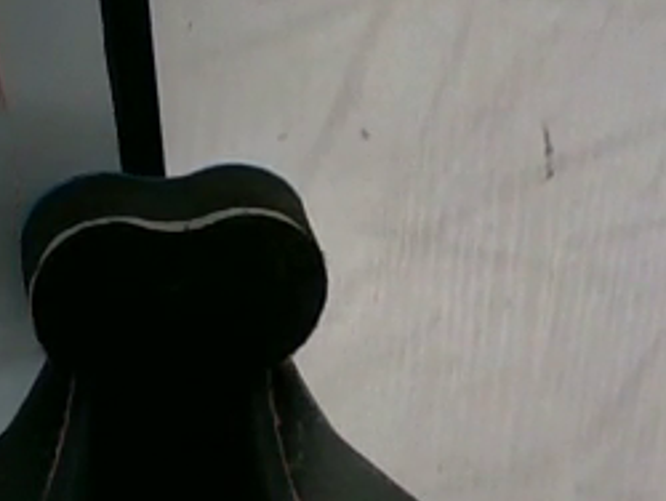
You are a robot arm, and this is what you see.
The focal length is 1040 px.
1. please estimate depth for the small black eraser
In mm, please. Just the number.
136
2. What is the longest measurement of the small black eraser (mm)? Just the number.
39
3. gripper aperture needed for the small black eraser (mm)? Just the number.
26
